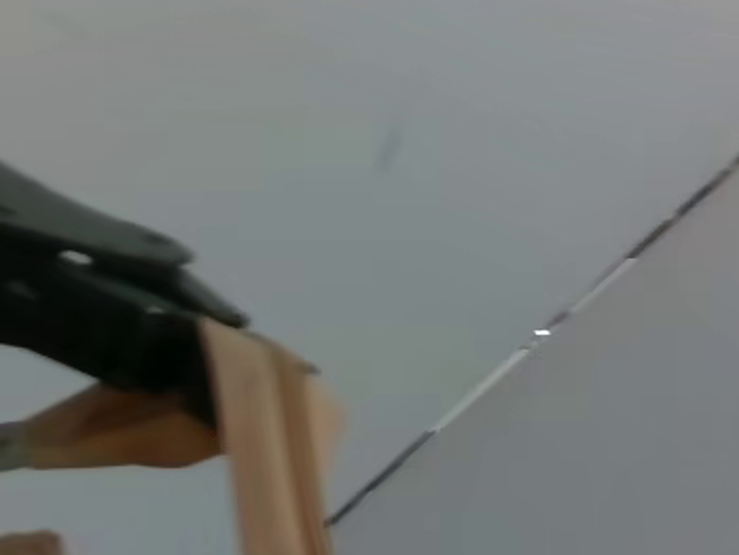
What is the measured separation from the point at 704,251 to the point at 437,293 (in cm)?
15.6

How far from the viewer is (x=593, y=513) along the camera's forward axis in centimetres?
63.3

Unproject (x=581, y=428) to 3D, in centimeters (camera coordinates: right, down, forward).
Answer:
(10.8, 7.7, 65.3)

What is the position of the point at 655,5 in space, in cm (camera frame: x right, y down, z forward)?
(15.9, -15.2, 74.1)

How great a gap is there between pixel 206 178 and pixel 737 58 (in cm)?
29.7

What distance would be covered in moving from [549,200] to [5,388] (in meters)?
0.327

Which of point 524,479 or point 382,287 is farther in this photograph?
point 382,287

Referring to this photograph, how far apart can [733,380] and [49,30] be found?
39.6cm

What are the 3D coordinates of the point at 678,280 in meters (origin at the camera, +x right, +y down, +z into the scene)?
(0.158, 0.002, 0.669)

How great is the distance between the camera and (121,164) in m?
0.711

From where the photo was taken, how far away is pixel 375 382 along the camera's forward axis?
75.0 centimetres

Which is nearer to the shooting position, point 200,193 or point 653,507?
point 653,507

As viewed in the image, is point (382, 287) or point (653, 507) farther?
point (382, 287)

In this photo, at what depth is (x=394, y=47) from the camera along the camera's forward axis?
74.2 centimetres

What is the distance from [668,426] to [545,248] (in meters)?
0.138

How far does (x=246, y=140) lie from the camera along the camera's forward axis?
729 millimetres

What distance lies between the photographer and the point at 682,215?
0.691 metres

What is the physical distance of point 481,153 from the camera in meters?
0.760

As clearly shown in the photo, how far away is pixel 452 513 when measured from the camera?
2.158ft

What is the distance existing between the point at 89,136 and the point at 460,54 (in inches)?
8.53

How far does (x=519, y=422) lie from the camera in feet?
2.180
